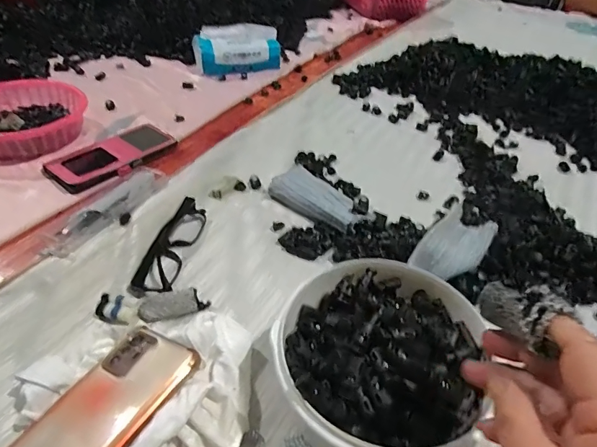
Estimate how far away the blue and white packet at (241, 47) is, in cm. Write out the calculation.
Endpoints: (194, 53), (281, 47)
Actual size ≈ 16.6 cm
Size in pixels = √((281 - 194)² + (53 - 47)²) = 87 px
Focal length ≈ 430 px
Distance from the camera = focal length × actual size / size in pixels = 430 × 16.6 / 87 = 82.0 cm
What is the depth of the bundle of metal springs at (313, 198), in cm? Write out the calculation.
Endpoints: (275, 176), (353, 223)
Actual size ≈ 10.9 cm
Size in pixels = √((353 - 275)² + (223 - 176)²) = 91 px
Distance from the camera = focal length × actual size / size in pixels = 430 × 10.9 / 91 = 51.5 cm
